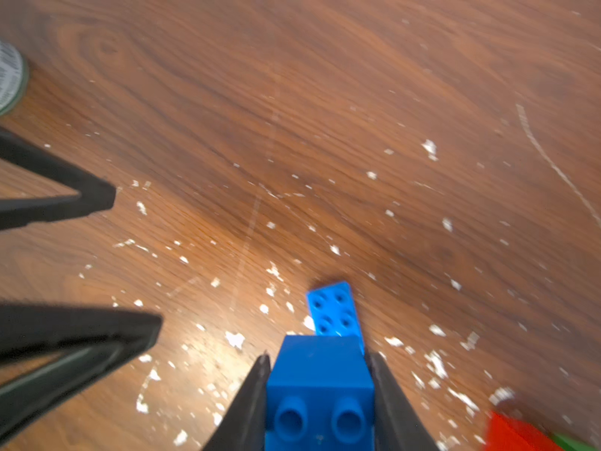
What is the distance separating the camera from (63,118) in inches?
9.61

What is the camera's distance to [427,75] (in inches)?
8.70

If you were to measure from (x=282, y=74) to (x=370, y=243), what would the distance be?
163 mm

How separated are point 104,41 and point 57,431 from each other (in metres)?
0.319

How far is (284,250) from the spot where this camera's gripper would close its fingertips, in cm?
12.0

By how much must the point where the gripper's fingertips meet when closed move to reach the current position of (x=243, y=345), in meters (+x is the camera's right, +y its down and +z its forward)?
(-0.048, 0.037, 0.106)

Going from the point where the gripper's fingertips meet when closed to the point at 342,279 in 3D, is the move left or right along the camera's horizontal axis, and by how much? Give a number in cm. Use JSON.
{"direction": "right", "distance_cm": 3.0}

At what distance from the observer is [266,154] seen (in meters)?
0.222

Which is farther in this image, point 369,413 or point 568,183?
point 568,183

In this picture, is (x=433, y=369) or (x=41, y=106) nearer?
(x=433, y=369)

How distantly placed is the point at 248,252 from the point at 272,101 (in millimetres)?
128

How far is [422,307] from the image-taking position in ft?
0.635

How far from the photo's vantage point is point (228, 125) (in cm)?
22.9

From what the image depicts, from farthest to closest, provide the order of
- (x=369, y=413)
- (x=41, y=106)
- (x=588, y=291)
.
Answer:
(x=41, y=106) > (x=588, y=291) > (x=369, y=413)

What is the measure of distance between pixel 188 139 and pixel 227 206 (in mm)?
69

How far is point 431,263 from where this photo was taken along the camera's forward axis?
0.649 ft

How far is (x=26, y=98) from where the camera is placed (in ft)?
0.822

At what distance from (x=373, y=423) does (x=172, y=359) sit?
0.190m

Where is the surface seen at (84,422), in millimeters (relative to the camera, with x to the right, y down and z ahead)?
(-169, 144, 204)

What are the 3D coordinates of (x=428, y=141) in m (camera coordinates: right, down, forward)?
(0.110, -0.067, 0.212)

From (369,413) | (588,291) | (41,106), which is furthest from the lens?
(41,106)

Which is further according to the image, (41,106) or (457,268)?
(41,106)

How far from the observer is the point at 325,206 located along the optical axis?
211 mm

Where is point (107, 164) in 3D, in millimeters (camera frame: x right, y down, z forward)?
(-172, -51, 234)

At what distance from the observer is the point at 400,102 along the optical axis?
0.719ft

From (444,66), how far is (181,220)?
263mm

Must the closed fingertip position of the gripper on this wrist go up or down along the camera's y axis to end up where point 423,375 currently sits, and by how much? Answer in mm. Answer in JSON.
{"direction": "down", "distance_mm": 54}
